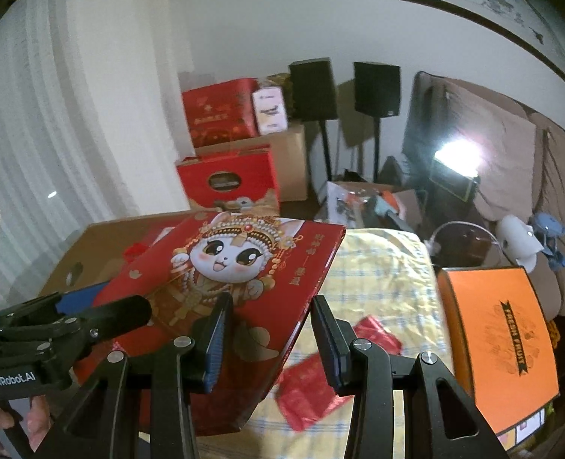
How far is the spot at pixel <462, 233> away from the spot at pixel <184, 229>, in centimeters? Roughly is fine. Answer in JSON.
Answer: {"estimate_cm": 57}
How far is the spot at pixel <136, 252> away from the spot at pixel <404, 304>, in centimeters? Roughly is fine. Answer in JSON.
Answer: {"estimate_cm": 40}
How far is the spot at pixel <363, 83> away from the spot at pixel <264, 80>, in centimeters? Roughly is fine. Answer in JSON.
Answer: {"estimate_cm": 39}
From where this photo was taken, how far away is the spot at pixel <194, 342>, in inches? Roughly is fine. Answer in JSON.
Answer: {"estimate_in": 3}
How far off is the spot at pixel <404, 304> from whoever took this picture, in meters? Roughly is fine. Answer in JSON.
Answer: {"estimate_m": 0.30}
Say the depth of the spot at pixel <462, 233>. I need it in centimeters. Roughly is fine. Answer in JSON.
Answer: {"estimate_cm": 43}
